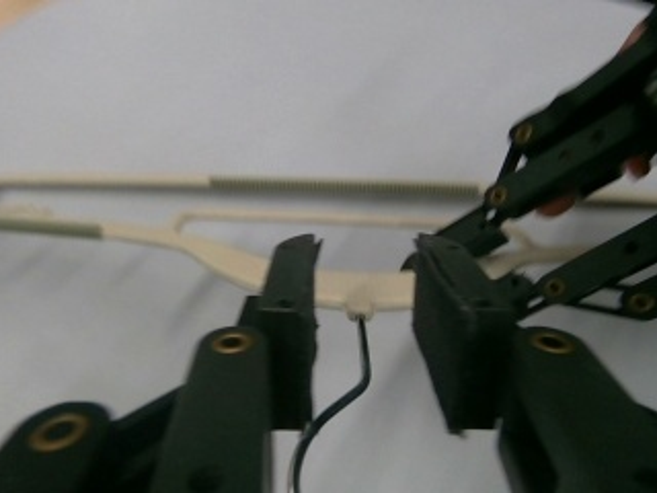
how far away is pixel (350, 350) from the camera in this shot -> 0.207 m or so.
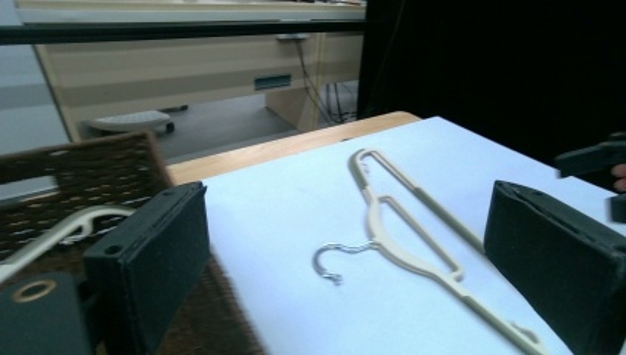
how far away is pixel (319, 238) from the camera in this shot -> 0.391 m or so.
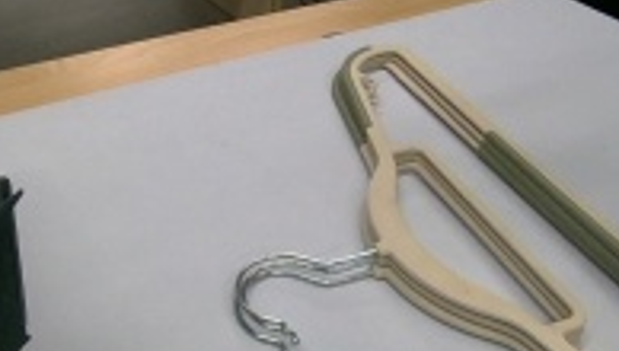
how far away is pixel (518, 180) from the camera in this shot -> 0.438 m or so.
